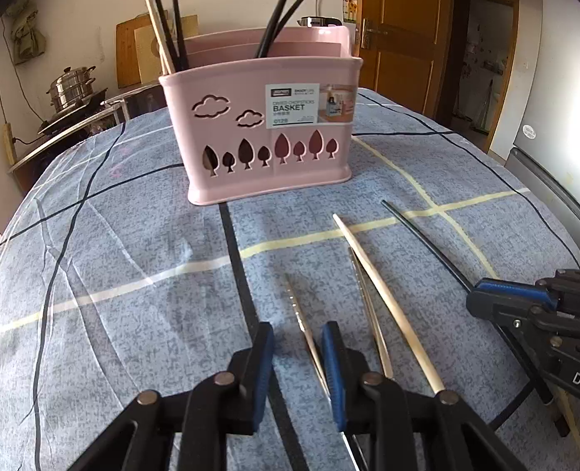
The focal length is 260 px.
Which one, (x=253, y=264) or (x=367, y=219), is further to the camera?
(x=367, y=219)

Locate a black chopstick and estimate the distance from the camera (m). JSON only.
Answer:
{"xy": [420, 240], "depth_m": 0.166}

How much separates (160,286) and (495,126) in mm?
3072

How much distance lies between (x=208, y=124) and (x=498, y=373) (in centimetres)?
24.4

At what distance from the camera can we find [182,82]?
5.33 inches

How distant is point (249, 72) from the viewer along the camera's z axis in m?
0.143

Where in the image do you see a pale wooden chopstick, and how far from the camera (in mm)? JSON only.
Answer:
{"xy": [383, 294], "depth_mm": 133}

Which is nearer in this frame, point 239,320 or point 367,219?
point 239,320

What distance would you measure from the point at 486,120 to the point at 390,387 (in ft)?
13.999

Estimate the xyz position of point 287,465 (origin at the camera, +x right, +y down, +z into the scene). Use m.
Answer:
(-0.002, 0.095, 0.075)

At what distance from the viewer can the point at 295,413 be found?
93 millimetres

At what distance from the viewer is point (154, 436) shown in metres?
0.046

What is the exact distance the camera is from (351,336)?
12.0cm

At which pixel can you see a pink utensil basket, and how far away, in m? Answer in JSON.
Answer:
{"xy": [267, 132], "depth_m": 0.179}

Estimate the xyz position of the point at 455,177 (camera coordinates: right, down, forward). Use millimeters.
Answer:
(177, -67, 231)

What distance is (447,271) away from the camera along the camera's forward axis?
146 millimetres

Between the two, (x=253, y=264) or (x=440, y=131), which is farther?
(x=440, y=131)

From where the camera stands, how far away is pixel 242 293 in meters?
0.139

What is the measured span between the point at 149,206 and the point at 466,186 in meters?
0.311

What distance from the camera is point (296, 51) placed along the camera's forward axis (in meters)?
0.174
